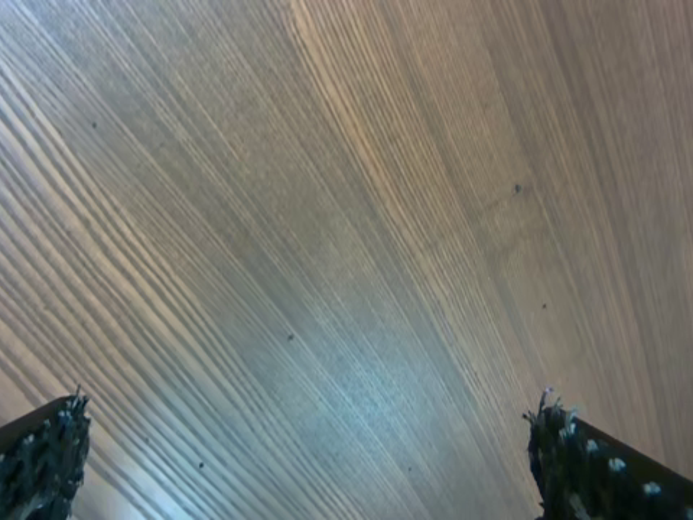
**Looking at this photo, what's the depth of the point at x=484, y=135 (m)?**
Around 0.296 meters.

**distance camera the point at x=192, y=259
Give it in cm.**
Around 25.8 centimeters.

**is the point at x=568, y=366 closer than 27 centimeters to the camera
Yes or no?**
No.

